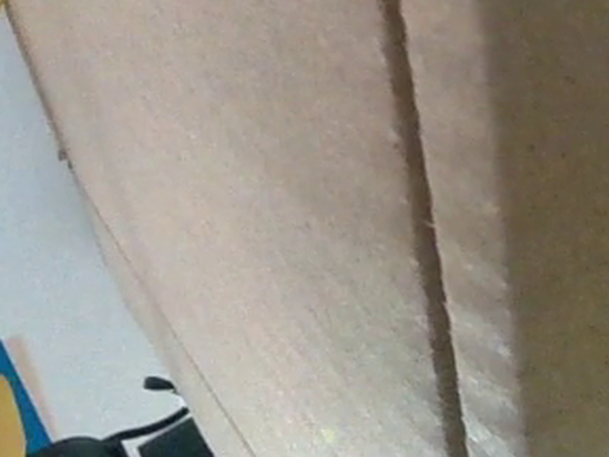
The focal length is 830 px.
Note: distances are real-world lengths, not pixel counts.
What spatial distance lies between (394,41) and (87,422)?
873mm

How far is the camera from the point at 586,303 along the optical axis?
0.244 feet

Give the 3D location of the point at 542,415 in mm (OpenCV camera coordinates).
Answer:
(23, 18, 80)

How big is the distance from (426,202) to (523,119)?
0.048 ft

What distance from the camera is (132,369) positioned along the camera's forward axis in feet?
2.928

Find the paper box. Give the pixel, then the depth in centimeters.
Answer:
[588, 34], 5.9 centimeters

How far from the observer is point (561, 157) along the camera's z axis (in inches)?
2.53

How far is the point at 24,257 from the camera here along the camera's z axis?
80.4 cm

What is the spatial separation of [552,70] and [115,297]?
825 mm

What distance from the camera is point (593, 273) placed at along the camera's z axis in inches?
2.86

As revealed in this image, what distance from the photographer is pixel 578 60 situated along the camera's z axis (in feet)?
0.197

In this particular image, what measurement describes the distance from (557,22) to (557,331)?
1.17 inches

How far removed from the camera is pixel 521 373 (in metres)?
0.075

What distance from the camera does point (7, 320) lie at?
0.816 m

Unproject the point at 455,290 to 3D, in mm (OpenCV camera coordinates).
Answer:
(14, 6, 76)

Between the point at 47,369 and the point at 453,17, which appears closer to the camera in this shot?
the point at 453,17

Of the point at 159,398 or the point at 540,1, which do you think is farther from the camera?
the point at 159,398
